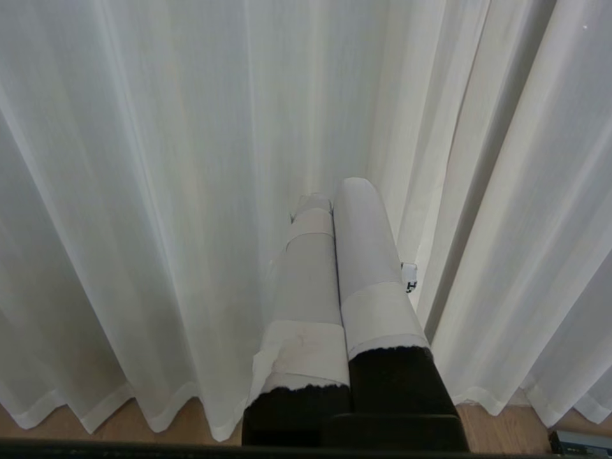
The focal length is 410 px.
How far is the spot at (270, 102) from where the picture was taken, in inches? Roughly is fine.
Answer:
22
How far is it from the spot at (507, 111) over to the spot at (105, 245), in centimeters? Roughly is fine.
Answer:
70
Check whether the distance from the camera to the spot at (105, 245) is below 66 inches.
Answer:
yep
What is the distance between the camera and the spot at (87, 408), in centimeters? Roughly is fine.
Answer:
107
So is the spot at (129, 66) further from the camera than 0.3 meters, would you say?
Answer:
yep
